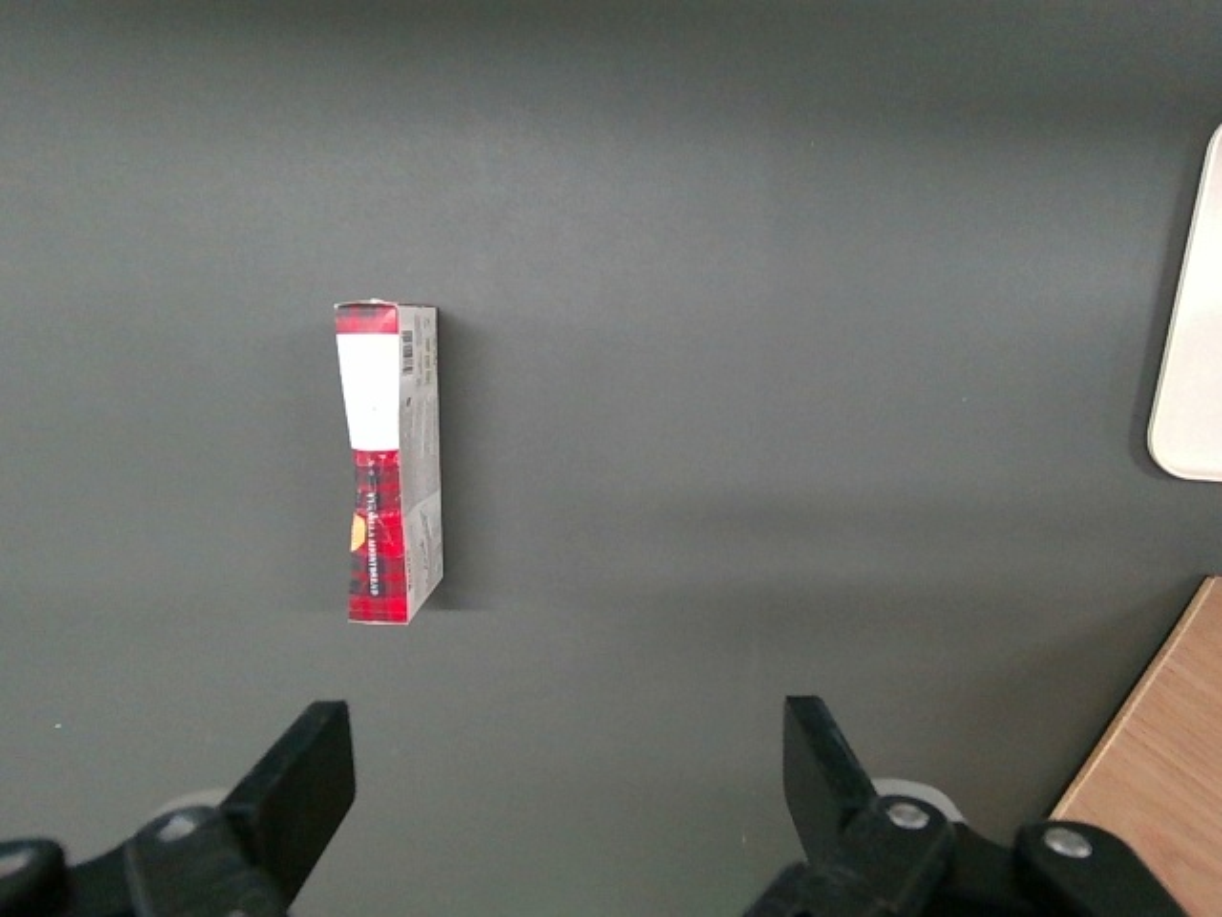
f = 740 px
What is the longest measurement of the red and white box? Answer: 7.8 in.
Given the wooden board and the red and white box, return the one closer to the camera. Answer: The red and white box.
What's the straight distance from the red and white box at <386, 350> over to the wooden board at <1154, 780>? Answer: 23.4 in.
